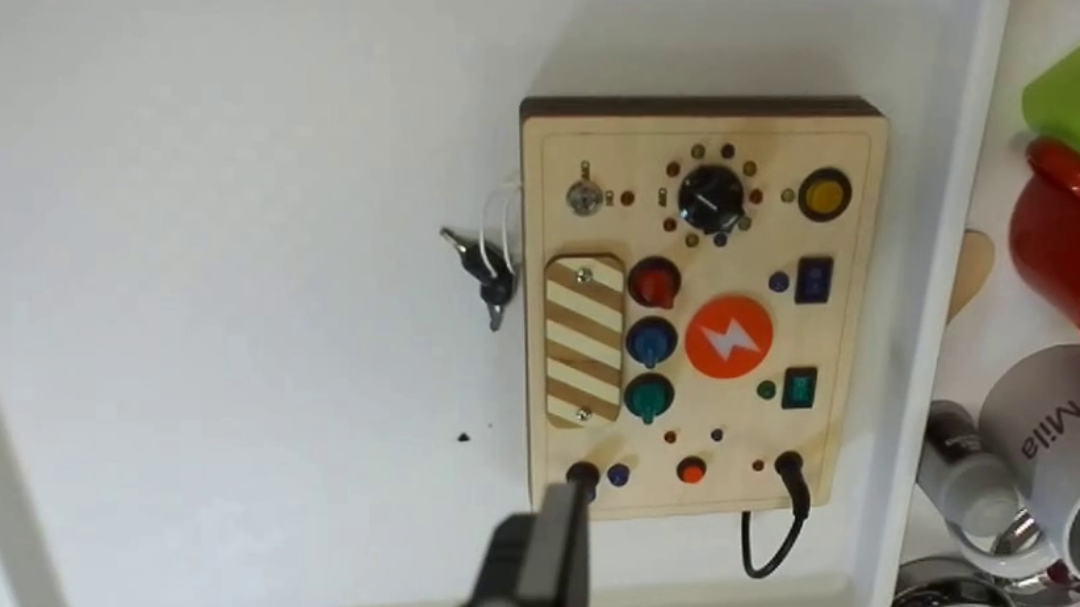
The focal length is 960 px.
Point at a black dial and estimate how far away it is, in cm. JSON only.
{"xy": [712, 191], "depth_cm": 38.6}
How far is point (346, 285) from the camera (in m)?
0.417
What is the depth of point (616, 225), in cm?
39.5
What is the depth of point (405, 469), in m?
0.470
